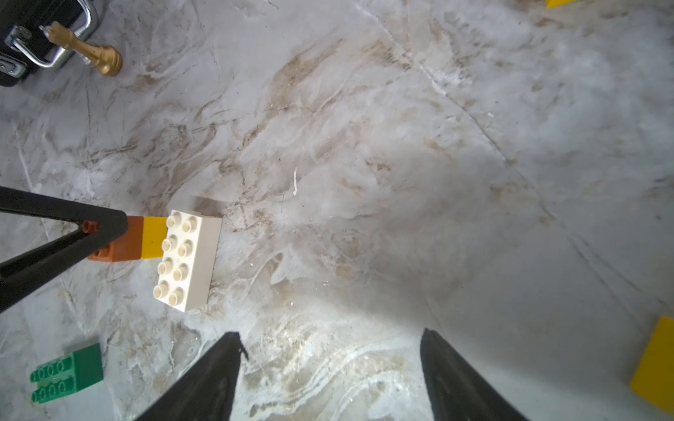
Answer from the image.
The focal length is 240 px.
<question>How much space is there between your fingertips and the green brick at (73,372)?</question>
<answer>about 0.263m</answer>
